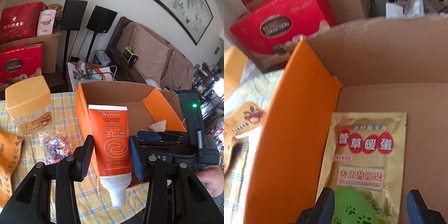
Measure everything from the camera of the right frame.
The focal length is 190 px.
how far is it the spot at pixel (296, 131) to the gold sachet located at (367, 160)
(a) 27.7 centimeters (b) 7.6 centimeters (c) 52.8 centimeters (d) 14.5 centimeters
(b) 7.6 centimeters
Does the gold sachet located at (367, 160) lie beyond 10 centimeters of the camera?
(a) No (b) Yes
(b) Yes
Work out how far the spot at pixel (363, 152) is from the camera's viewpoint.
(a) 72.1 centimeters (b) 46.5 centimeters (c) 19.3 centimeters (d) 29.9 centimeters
(c) 19.3 centimeters
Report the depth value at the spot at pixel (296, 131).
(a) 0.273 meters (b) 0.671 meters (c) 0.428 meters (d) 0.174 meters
(d) 0.174 meters
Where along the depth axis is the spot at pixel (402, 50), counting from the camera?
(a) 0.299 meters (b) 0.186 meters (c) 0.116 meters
(b) 0.186 meters
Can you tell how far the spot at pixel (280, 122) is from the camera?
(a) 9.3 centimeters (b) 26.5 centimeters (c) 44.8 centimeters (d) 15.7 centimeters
(d) 15.7 centimeters
